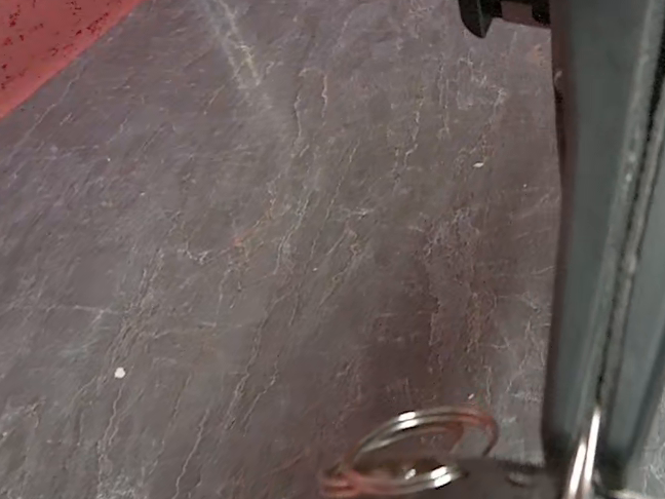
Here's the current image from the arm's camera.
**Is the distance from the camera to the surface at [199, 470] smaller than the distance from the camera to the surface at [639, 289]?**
no

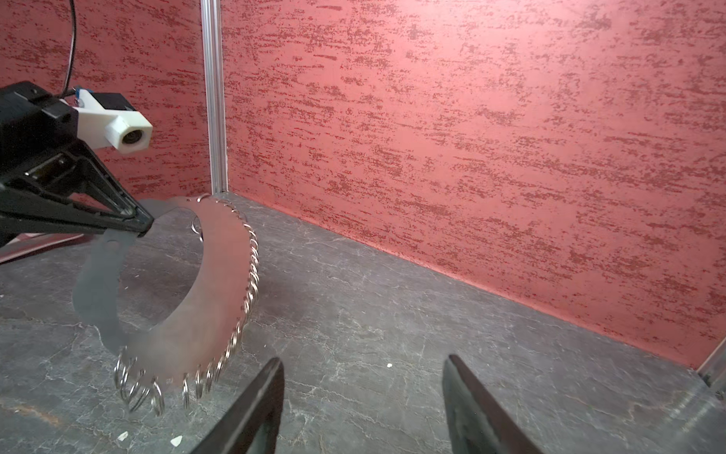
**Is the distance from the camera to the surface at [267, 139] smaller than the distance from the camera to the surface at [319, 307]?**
no

